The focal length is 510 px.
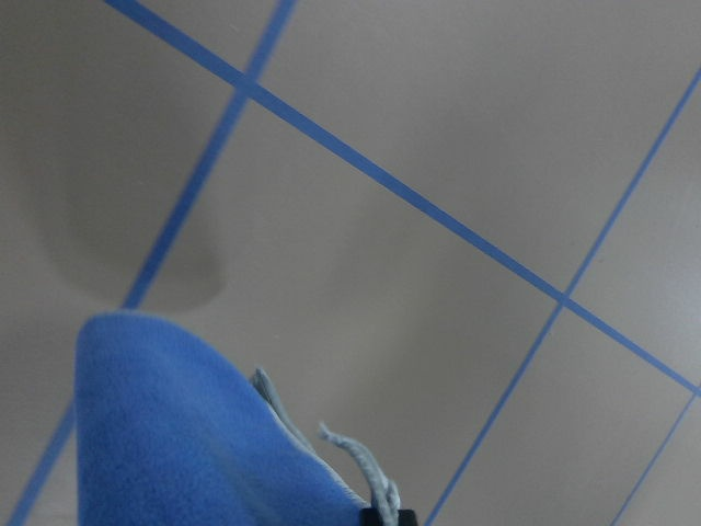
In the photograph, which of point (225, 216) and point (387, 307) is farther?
point (387, 307)

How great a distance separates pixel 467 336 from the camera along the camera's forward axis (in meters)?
0.492

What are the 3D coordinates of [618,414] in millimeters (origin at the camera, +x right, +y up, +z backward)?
(357, -199, -680)

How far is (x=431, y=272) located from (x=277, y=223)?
0.496 ft

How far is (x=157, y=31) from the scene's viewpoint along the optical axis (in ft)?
0.945

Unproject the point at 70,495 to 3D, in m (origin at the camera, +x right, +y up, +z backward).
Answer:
(-0.198, -0.162, -0.357)

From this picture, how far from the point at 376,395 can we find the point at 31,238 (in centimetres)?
29.8

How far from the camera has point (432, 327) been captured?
1.528 feet

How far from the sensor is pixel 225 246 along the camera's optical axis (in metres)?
0.349

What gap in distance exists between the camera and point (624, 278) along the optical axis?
0.583m

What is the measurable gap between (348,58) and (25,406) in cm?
30.9

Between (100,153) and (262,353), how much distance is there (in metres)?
0.181

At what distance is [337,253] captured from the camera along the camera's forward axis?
393 millimetres

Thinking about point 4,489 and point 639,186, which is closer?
point 4,489

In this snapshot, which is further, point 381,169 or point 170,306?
point 381,169

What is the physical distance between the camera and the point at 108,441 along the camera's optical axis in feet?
0.581

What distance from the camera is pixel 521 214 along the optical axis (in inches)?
18.54

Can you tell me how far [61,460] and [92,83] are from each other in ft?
0.815

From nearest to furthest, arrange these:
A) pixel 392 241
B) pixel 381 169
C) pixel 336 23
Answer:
pixel 336 23 < pixel 381 169 < pixel 392 241

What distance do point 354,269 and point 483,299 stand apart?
0.150 metres

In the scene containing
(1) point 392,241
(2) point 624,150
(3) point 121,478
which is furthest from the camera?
(2) point 624,150

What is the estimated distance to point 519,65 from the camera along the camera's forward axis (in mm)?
414

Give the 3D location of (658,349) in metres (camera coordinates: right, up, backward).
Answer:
(0.407, -0.110, -0.672)
